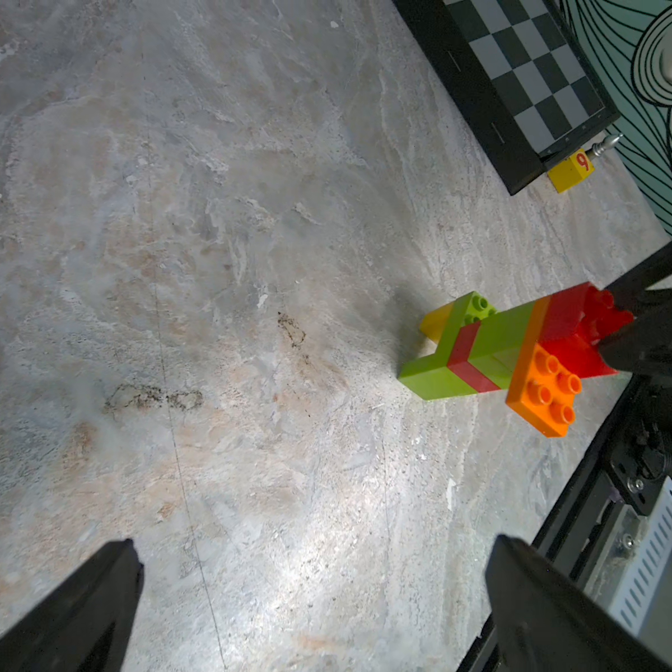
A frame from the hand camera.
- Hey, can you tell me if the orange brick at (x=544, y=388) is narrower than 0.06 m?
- yep
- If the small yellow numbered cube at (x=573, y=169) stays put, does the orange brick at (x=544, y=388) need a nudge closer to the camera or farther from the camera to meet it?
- farther
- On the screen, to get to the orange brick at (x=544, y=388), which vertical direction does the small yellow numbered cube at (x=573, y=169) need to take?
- down
